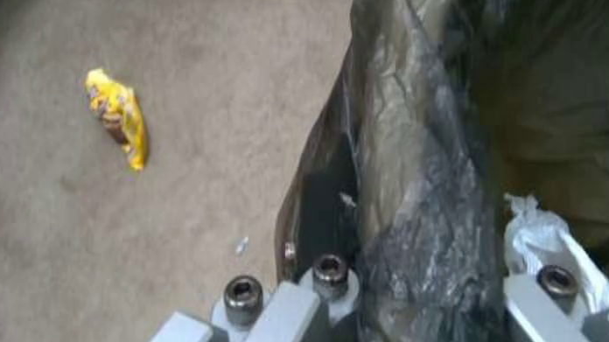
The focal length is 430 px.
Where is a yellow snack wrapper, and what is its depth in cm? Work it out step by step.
Location: (115, 104)
Opposite edges: (91, 70), (147, 150)
Size in the image = sqrt((147 - 91)**2 + (150 - 70)**2) = 98 px
True size ~ 17.1 cm
Depth = focal length * true size / size in the image = 430 * 17.1 / 98 = 75.0 cm
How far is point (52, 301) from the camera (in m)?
0.587
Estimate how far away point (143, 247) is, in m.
0.628
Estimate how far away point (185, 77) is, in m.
0.822
